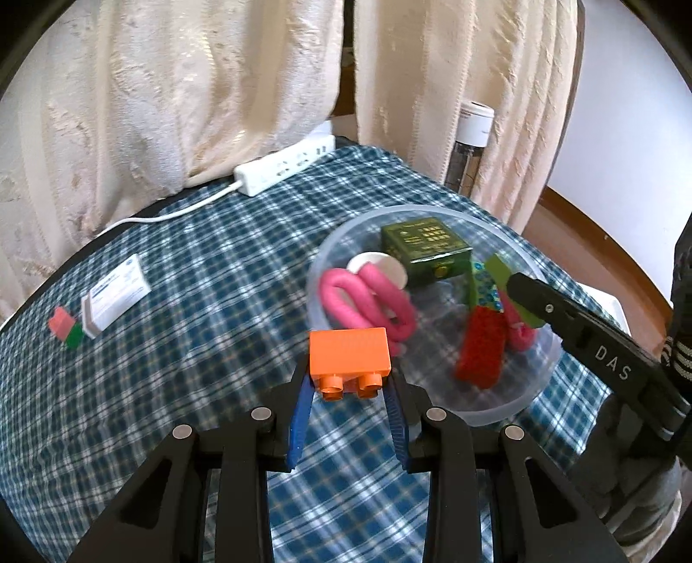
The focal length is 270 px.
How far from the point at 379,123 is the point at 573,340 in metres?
0.550

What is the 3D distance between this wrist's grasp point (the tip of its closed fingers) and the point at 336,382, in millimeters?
34

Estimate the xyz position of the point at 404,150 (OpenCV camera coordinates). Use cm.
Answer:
(12.2, -30.4, 50.1)

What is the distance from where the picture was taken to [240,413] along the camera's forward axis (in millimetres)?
167

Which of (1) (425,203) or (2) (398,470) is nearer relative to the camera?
(2) (398,470)

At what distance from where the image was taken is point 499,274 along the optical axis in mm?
163

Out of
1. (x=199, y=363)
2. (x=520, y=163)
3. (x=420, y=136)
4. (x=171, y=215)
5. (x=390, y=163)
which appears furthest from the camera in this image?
(x=520, y=163)

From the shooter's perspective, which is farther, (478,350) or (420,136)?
(420,136)

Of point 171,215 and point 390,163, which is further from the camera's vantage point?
point 390,163

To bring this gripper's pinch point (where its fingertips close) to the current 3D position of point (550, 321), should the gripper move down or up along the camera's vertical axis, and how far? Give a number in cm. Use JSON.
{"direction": "up", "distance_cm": 1.9}

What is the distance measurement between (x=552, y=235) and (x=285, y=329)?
208.7cm

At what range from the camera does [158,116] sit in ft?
0.701

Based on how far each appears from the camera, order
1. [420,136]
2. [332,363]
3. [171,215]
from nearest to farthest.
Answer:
[332,363]
[171,215]
[420,136]

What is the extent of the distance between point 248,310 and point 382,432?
0.492ft

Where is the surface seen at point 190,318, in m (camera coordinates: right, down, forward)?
(-0.147, 0.023, 0.218)

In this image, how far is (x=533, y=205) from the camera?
1.102m

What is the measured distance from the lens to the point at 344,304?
0.189 m

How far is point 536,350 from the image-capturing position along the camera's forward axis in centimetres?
19.4

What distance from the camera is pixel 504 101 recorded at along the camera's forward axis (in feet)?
1.688

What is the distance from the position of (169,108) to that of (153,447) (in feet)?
1.216

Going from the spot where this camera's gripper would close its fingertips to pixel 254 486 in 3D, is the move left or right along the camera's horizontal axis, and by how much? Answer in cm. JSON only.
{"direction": "left", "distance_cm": 2.2}

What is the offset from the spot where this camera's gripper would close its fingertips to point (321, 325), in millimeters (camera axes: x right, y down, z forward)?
(-17, -14, 47)

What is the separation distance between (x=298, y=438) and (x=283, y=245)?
8.94 inches

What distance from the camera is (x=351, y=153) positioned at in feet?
1.364

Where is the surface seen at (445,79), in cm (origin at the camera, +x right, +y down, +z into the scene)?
(17.9, -38.8, 34.4)

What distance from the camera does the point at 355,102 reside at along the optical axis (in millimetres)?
409

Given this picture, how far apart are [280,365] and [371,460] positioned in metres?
0.095
